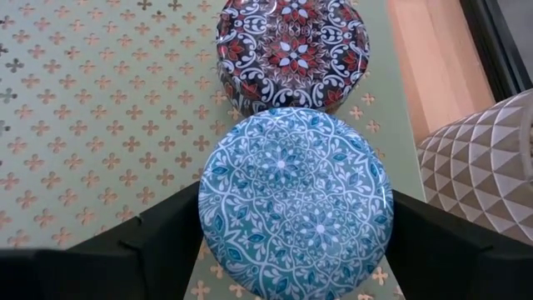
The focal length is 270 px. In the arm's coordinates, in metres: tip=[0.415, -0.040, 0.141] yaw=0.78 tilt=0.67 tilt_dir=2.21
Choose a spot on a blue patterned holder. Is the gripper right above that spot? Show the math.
Blue patterned holder: at (296, 200)
Where the gripper would land: (291, 196)
Gap right in the picture ~ -0.004 m
Gap up in the picture ~ -0.005 m
Picture right, in the arm's axes = (cos(yaw), sin(yaw)) = (cos(0.78), sin(0.78)) = (0.711, 0.703)
Picture up, in the arm's axes = (-sin(yaw), cos(yaw)) = (-0.703, 0.711)
Move = gap right * picture right + gap up * picture up = -0.004 * (0.711, 0.703) + (-0.005) * (-0.703, 0.711) = (0.001, -0.006) m
New position = tip + move = (0.415, -0.040) + (0.001, -0.006) = (0.416, -0.046) m
Distance to move = sqrt(0.001**2 + (-0.006)**2) = 0.006 m
Lined up (within 0.02 m)? 0.006 < 0.02, so yes
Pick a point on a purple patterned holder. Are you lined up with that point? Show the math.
Purple patterned holder: at (291, 50)
Where the gripper would land: (291, 196)
Gap right in the picture ~ -0.003 m
Gap up in the picture ~ 0.052 m
Picture right, in the arm's axes = (cos(yaw), sin(yaw)) = (cos(0.78), sin(0.78)) = (0.711, 0.703)
Picture up, in the arm's axes = (-sin(yaw), cos(yaw)) = (-0.703, 0.711)
Move = gap right * picture right + gap up * picture up = -0.003 * (0.711, 0.703) + 0.052 * (-0.703, 0.711) = (-0.039, 0.035) m
New position = tip + move = (0.415, -0.040) + (-0.039, 0.035) = (0.376, -0.005) m
Distance to move = sqrt((-0.039)**2 + 0.035**2) = 0.052 m
Lined up (within 0.02 m)? 0.052 >= 0.02, so no
